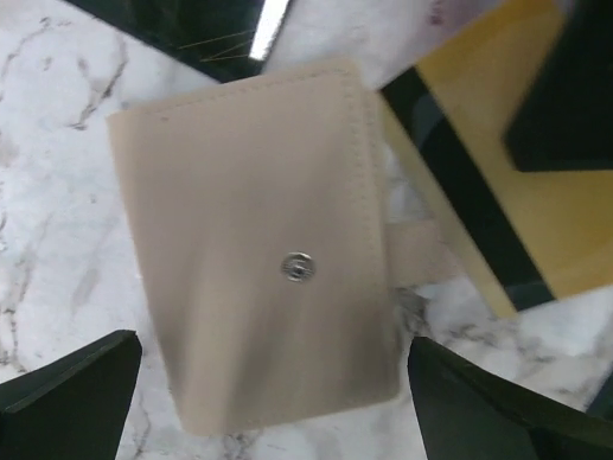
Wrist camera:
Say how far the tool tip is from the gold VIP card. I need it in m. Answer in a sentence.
Distance is 0.091 metres.
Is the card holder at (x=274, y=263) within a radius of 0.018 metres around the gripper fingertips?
No.
